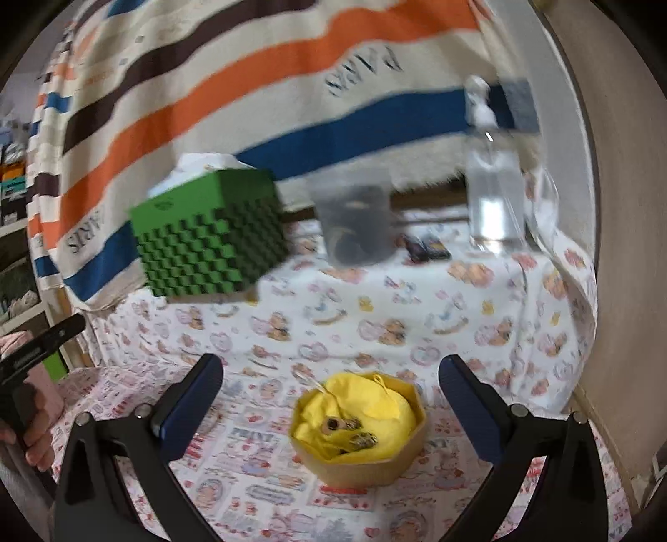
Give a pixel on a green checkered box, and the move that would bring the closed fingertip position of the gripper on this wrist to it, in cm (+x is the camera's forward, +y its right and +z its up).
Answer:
[209,238], offset (11.5, -13.0, 8.2)

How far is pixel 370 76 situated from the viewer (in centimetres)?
22.3

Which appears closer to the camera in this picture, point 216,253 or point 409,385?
point 409,385

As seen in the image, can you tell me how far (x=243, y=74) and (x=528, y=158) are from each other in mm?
385

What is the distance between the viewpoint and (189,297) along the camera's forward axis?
311mm

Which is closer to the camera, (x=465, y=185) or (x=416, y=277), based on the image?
(x=416, y=277)

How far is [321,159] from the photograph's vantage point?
0.313 m

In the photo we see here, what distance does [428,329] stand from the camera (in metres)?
0.248

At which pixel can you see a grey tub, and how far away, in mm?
(354, 221), 255 mm

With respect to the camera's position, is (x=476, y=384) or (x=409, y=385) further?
(x=409, y=385)

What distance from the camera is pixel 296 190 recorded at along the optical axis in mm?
335

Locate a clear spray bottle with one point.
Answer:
[494,184]

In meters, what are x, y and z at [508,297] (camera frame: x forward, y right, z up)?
(0.221, 0.184, -0.016)

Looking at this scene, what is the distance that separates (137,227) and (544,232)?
494mm

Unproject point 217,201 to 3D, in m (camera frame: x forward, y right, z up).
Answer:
(0.227, -0.113, 0.079)

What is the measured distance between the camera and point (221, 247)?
246 mm

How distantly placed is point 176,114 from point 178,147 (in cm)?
6.1

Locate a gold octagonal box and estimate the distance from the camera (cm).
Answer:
(357,442), 19.5 cm

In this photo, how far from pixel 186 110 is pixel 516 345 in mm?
560

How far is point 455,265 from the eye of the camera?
0.754ft

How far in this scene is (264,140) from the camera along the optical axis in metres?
0.305
